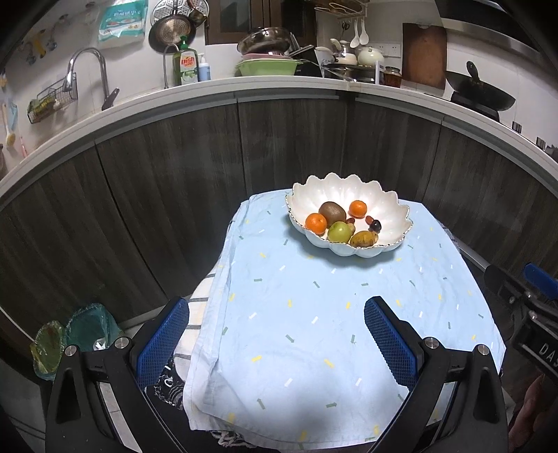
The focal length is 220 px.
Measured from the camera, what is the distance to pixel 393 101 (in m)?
0.51

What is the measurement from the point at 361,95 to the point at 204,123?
0.55 meters

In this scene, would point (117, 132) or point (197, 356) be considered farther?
point (117, 132)

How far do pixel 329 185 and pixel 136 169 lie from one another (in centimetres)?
51.2

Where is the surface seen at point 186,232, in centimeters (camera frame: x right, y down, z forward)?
(-28.6, -1.6, 63.7)

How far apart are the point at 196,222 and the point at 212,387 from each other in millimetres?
519

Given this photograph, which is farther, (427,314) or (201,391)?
(427,314)

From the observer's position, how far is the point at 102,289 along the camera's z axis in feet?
1.79

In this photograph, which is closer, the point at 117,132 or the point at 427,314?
the point at 427,314

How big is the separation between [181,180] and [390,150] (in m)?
0.67

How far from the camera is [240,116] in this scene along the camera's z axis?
525 mm

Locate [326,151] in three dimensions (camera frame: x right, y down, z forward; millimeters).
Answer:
(192, -328, 761)

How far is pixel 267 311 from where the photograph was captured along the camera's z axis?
323 mm

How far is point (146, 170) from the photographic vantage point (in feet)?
1.53

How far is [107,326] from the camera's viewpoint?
50.1cm

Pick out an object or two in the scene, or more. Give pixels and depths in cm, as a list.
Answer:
- light blue cloth (314, 330): 29.5 cm
- kiwi (331, 210): 44.4 cm
- green fruit (338, 232): 40.2 cm
- white scalloped bowl (394, 212): 45.6 cm
- yellow-brown fruit (363, 239): 37.4 cm

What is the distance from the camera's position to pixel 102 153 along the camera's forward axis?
0.37m

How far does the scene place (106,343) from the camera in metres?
0.47
